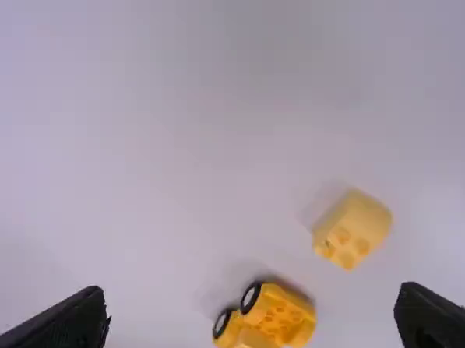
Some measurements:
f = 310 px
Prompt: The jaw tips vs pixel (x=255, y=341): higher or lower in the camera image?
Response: In the camera image, the jaw tips appear higher than pixel (x=255, y=341).

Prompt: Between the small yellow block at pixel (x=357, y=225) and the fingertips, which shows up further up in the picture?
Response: In the picture, the small yellow block at pixel (x=357, y=225) appears further up.

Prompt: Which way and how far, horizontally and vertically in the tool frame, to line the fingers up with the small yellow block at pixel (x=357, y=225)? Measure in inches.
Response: The gripper should go 2.6 inches right and 1.2 inches down.

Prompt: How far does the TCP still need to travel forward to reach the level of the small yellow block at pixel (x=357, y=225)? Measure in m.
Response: Estimated 0.092 meters.

